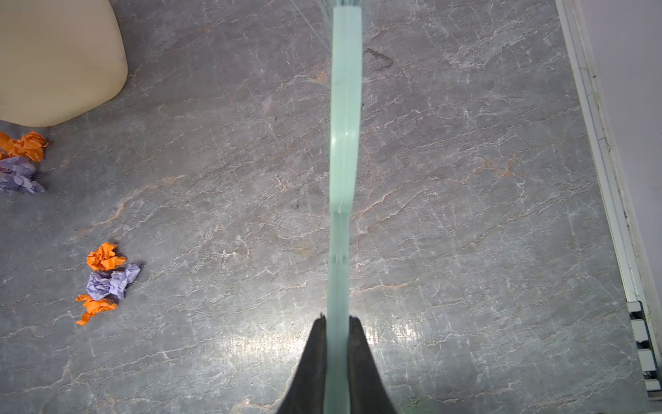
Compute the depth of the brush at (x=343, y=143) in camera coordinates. It's roughly 7.8 cm from the lens.
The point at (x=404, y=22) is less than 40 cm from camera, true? yes
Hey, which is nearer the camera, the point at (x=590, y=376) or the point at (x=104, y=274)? The point at (x=590, y=376), by the look of it.
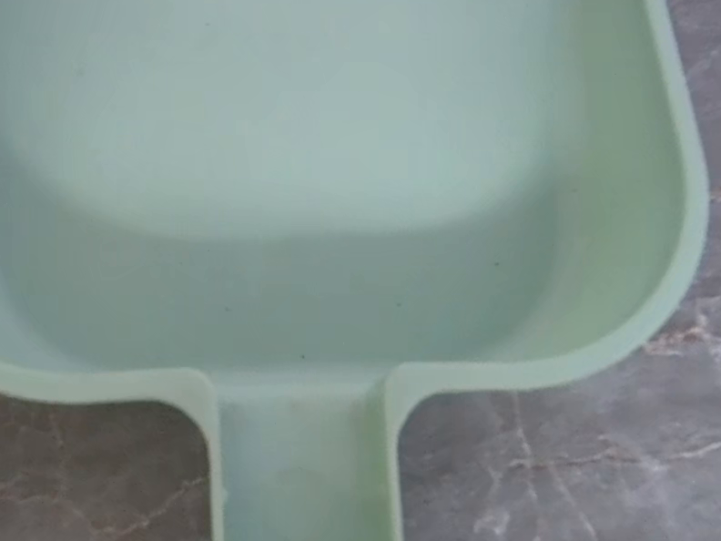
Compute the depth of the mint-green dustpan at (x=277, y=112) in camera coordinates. It's roughly 13.2 cm from the lens.
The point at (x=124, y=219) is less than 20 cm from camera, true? yes
